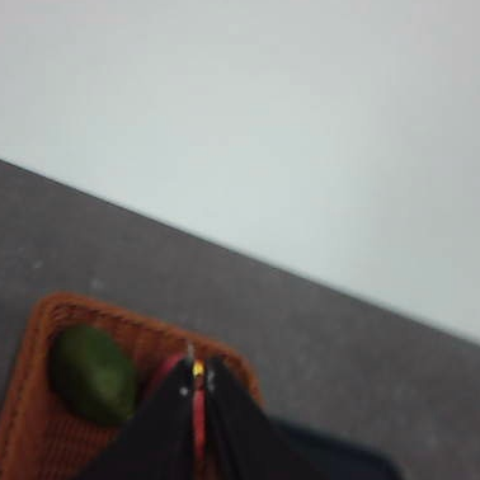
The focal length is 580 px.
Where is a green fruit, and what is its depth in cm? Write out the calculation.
Location: (93, 376)
Opposite edges: (65, 400), (122, 352)
Size in pixels = √((122 − 65)² + (400 − 352)²) = 75 px
True size ≈ 5.5 cm
Distance from the camera = focal length × true size / size in pixels = 580 × 5.5 / 75 = 42.5 cm
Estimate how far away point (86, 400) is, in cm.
42.4
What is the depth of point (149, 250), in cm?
73.2
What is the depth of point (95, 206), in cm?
76.6
